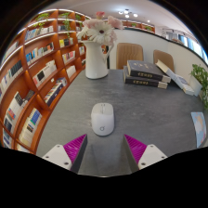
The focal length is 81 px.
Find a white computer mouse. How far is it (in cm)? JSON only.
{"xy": [102, 119], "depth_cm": 20.3}
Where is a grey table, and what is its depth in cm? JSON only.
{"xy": [139, 107], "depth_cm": 26.5}
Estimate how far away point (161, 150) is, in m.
0.15
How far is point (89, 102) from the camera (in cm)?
29.8
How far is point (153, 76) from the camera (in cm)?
32.3
